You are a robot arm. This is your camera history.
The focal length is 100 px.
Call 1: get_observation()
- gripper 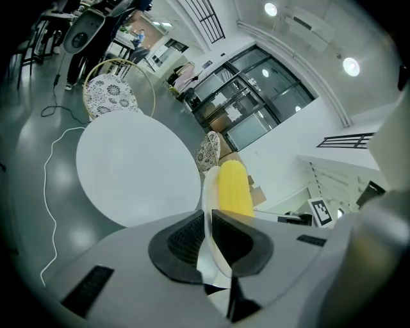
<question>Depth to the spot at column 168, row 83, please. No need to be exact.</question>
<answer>11 feet</answer>
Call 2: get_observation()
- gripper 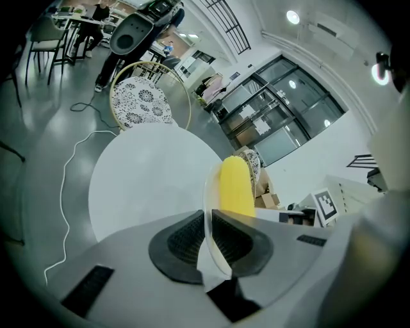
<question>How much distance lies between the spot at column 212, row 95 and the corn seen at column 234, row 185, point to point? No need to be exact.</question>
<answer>15 feet</answer>
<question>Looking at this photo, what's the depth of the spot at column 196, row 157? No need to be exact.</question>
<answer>1 foot</answer>
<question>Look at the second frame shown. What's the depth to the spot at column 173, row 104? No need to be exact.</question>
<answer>7 feet</answer>
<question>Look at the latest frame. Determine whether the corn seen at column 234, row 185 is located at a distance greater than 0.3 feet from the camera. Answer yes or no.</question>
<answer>yes</answer>
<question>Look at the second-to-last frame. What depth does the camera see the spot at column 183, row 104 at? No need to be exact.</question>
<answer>12 feet</answer>
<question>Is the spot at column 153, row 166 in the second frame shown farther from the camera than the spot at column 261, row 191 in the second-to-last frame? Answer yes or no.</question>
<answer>no</answer>
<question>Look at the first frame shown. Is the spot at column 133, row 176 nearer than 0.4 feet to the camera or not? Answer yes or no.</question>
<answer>no</answer>
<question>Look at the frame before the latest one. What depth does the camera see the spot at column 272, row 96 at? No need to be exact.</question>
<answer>9 feet</answer>
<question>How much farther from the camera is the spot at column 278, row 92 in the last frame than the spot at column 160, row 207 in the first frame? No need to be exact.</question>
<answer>8 feet</answer>
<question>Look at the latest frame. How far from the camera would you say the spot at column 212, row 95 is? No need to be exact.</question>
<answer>12 feet</answer>
